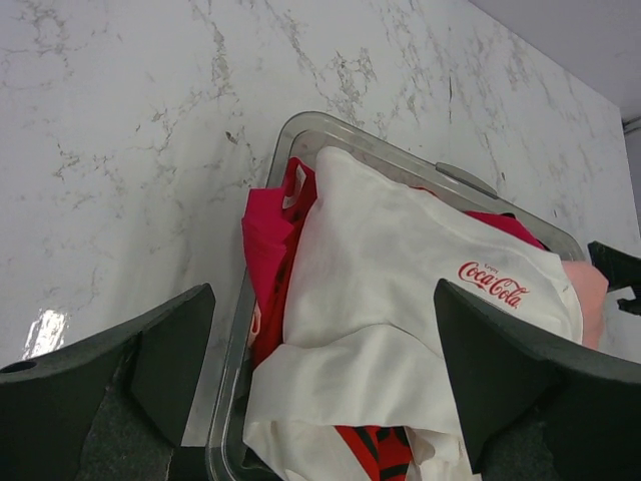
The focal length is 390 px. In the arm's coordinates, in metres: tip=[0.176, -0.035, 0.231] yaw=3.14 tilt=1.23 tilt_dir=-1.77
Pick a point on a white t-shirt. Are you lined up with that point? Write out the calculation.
White t-shirt: at (401, 272)
Going straight down, the gripper lands at: (226, 324)
Offset right in the picture ≈ 0.111 m
Offset up in the picture ≈ 0.037 m
Picture right, in the arm's axes = (cos(yaw), sin(yaw)) = (cos(3.14), sin(3.14)) = (-1.000, 0.002)
Picture up, in the arm's axes = (-sin(yaw), cos(yaw)) = (-0.002, -1.000)
Move = offset right * picture right + offset up * picture up = 0.111 * (-1.000, 0.002) + 0.037 * (-0.002, -1.000) = (-0.111, -0.037) m
New position = tip + move = (0.176, -0.035) + (-0.111, -0.037) = (0.065, -0.072) m
Length of the move = sqrt((-0.111)^2 + (-0.037)^2) = 0.117 m
Lined up (within 0.02 m)? 0.117 >= 0.02, so no
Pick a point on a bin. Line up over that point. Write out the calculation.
Bin: at (301, 124)
Going straight down, the gripper lands at: (226, 324)
Offset right in the picture ≈ 0.049 m
Offset up in the picture ≈ 0.165 m
Picture right, in the arm's axes = (cos(yaw), sin(yaw)) = (cos(3.14), sin(3.14)) = (-1.000, 0.002)
Picture up, in the arm's axes = (-sin(yaw), cos(yaw)) = (-0.002, -1.000)
Move = offset right * picture right + offset up * picture up = 0.049 * (-1.000, 0.002) + 0.165 * (-0.002, -1.000) = (-0.049, -0.165) m
New position = tip + move = (0.176, -0.035) + (-0.049, -0.165) = (0.127, -0.200) m
Length of the move = sqrt((-0.049)^2 + (-0.165)^2) = 0.172 m
Lined up before moving (within 0.02 m)? 0.172 >= 0.02, so no
